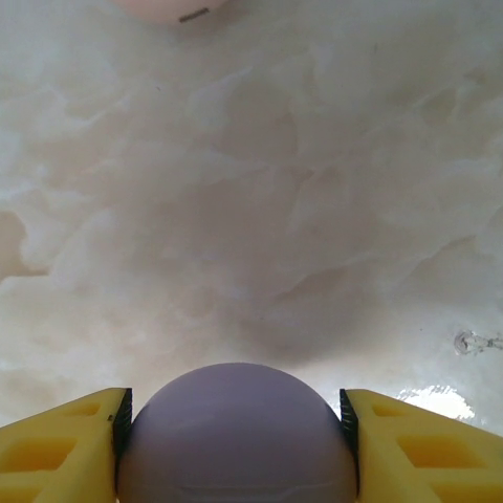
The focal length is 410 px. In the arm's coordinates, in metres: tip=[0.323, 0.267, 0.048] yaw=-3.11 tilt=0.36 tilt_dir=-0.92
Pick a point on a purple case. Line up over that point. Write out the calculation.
Purple case: pixel (237, 462)
Going straight down, the gripper lands at: (237, 411)
Offset right in the picture: about 0.004 m
Offset up in the picture: about 0.000 m
Picture right, in the arm's axes = (cos(yaw), sin(yaw)) = (cos(-3.11), sin(-3.11)) = (-1.000, -0.032)
Picture up, in the arm's axes = (-sin(yaw), cos(yaw)) = (0.032, -1.000)
Move = offset right * picture right + offset up * picture up = 0.004 * (-1.000, -0.032) + 0.000 * (0.032, -1.000) = (-0.004, 0.000) m
Goal = tip + move = (0.323, 0.267) + (-0.004, 0.000) = (0.319, 0.267) m
Length of the move = sqrt((-0.004)^2 + 0.000^2) = 0.004 m
Lined up already (within 0.02 m)? 0.004 < 0.02, so yes
